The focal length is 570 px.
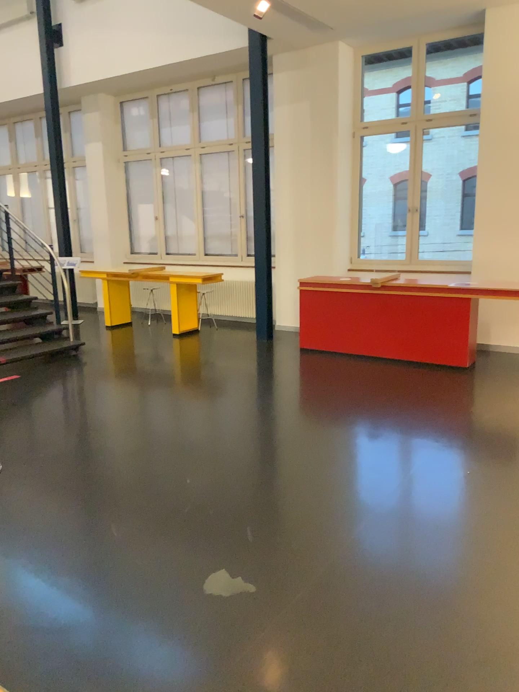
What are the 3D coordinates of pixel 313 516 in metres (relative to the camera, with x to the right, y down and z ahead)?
(0.30, 0.96, 3.10)

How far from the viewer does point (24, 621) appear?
2.31 meters

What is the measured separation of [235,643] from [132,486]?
150 cm

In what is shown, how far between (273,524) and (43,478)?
1553 millimetres

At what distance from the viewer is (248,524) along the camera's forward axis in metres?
3.03

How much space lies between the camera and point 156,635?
2.23 m

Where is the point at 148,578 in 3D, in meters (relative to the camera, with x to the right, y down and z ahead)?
(-0.49, 1.08, 2.58)

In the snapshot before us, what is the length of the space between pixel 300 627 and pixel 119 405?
3.12m

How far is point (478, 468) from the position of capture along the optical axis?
11.9 ft

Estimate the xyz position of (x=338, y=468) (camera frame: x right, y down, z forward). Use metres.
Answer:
(0.51, 0.83, 3.69)

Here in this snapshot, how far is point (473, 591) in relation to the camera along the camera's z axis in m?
2.44

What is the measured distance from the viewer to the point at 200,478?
3586 mm

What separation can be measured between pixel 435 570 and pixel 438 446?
1.50 m

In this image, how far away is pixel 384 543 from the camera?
2814 mm

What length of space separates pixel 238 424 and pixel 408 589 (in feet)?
7.29

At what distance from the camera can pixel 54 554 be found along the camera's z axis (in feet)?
9.13

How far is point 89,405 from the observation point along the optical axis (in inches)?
197
